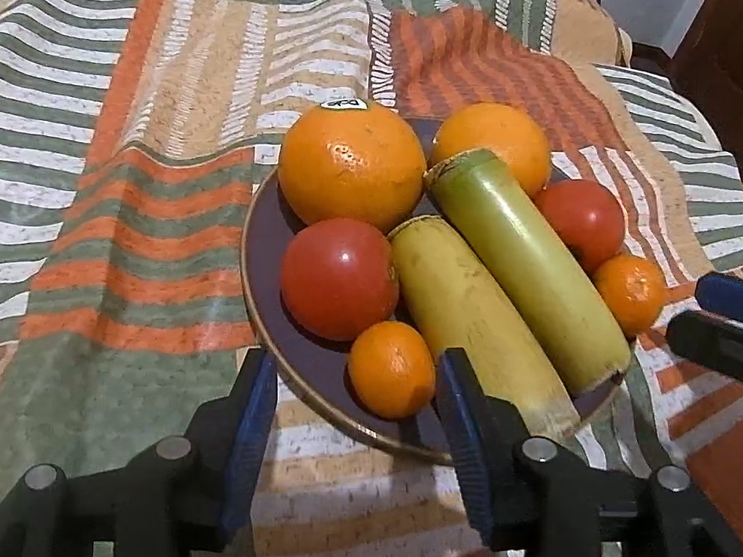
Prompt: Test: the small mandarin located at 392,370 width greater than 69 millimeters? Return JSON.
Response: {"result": false}

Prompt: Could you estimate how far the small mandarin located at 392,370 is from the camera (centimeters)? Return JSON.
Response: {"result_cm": 14.8}

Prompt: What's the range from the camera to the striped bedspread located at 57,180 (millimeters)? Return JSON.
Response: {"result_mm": 218}

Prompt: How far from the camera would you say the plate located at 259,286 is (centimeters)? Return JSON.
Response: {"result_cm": 18.2}

